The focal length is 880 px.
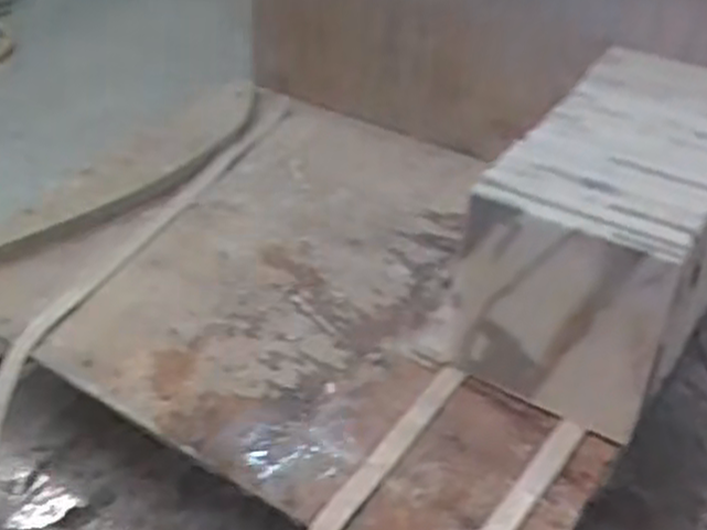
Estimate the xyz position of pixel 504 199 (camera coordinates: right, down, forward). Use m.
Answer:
(0.216, -0.093, 1.266)

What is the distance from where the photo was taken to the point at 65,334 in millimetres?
1418

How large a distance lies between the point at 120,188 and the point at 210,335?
0.404 meters

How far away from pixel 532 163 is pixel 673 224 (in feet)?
0.707

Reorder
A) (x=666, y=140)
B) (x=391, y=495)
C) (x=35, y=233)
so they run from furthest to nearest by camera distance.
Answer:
(x=35, y=233) → (x=666, y=140) → (x=391, y=495)

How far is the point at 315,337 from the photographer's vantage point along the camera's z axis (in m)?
1.511

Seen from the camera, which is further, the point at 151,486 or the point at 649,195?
the point at 151,486

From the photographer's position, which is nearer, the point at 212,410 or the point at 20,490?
the point at 212,410

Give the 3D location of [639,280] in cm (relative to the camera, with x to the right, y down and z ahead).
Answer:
(38.8, 2.1, 121.3)

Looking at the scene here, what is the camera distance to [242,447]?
127.4 centimetres

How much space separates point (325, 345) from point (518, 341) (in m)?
0.325

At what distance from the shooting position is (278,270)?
5.396 ft

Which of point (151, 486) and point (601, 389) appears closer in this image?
point (601, 389)

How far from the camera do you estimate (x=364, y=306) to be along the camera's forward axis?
1.578 meters

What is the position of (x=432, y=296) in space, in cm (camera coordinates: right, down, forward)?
(14.3, 5.8, 159.7)

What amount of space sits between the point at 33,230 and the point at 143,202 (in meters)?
0.222

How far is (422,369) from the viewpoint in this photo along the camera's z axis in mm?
1456

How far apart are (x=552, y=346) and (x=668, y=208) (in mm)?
264

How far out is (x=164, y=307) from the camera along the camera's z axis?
4.929 feet

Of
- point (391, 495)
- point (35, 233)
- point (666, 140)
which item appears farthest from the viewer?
point (35, 233)

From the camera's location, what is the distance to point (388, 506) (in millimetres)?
1241

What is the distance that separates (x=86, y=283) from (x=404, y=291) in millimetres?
576

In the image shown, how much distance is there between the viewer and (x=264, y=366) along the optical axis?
1419mm
